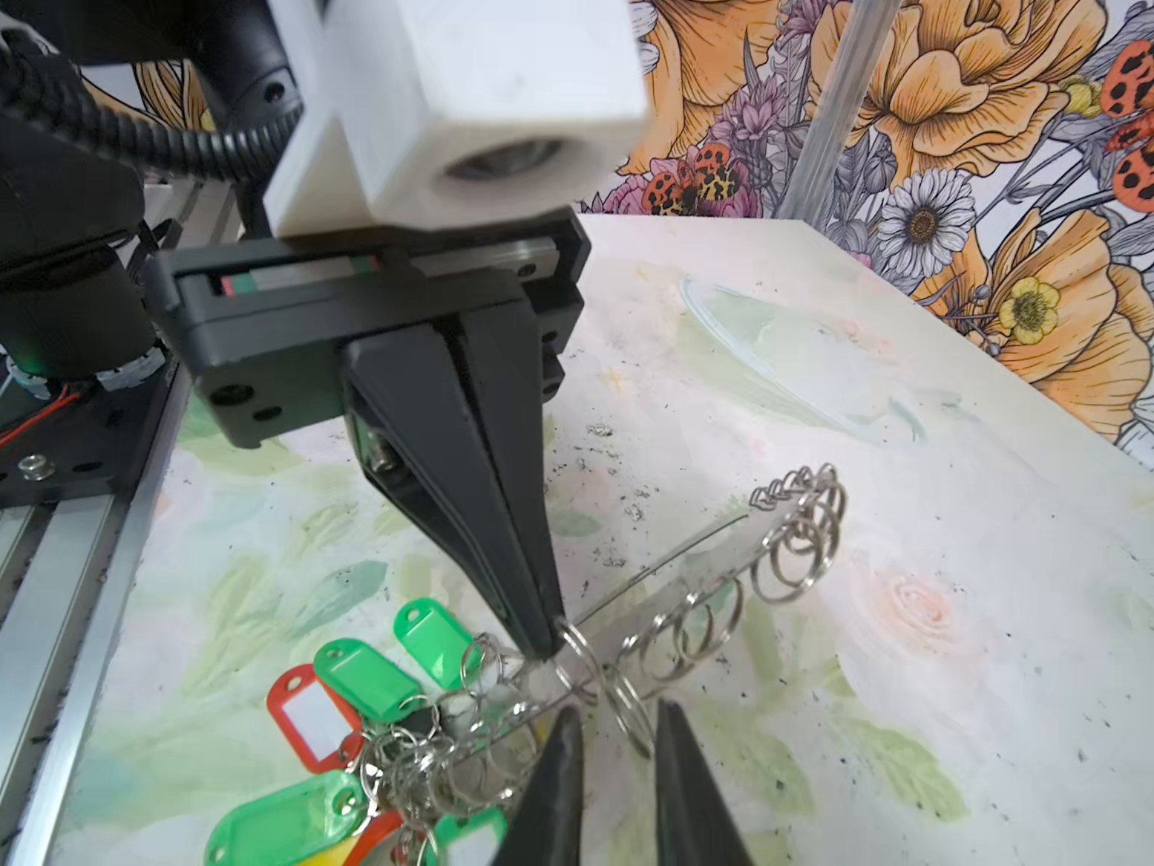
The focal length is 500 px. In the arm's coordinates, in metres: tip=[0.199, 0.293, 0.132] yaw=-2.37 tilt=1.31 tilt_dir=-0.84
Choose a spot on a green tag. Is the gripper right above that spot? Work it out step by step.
Green tag: pixel (278, 830)
Where the gripper would land: below the picture
Error right in the picture ≈ -0.091 m
Error up in the picture ≈ 0.006 m
Picture right, in the arm's axes = (cos(yaw), sin(yaw)) = (cos(-2.37), sin(-2.37)) = (-0.717, -0.697)
Picture up, in the arm's axes = (-sin(yaw), cos(yaw)) = (0.697, -0.717)
Move = error right × picture right + error up × picture up = -0.091 × (-0.717, -0.697) + 0.006 × (0.697, -0.717) = (0.069, 0.059) m
New position = tip + move = (0.199, 0.293) + (0.069, 0.059) = (0.268, 0.352) m
Distance to move = √(0.069² + 0.059²) = 0.091 m
Lined up (within 0.02 m)? 0.091 ≥ 0.02, so no
